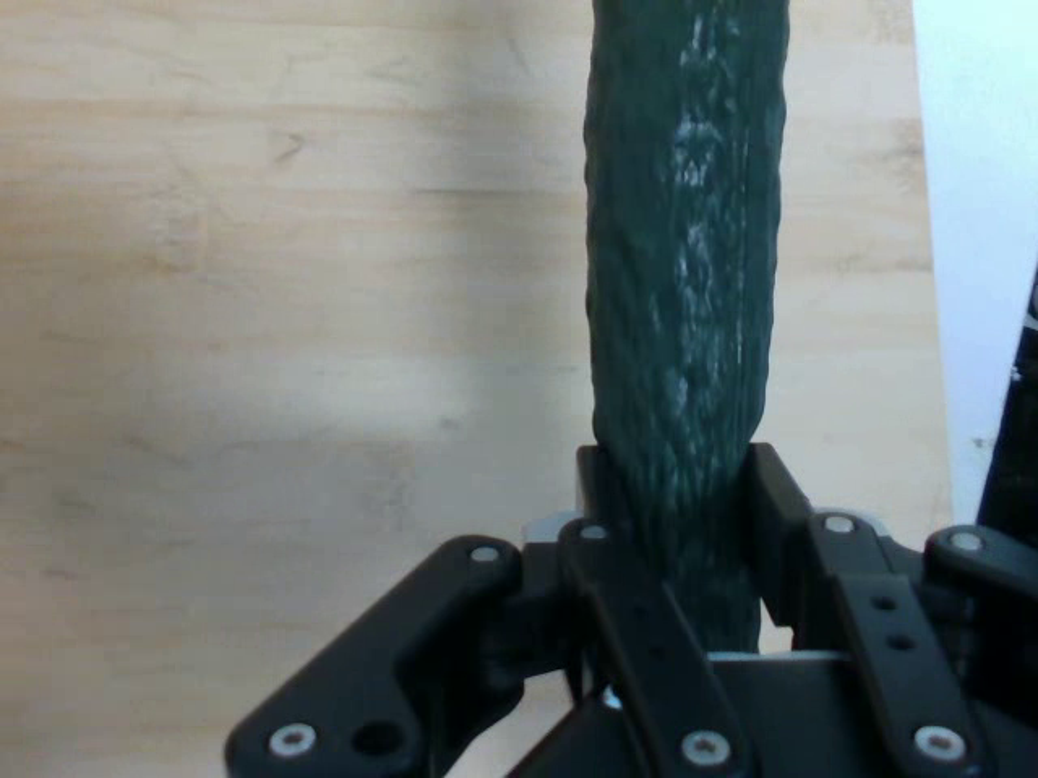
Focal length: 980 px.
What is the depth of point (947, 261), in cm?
30.6
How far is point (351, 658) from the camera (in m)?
0.117
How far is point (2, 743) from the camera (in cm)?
24.7
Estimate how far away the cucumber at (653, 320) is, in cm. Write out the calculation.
Physical span ≈ 3.3 cm
Opposite edges: (587, 317), (770, 326)
Span in pixels = √((770 − 587)² + (326 − 317)²) = 183 px
Distance = focal length × physical span / span in pixels = 980 × 3.3 / 183 = 17.7 cm
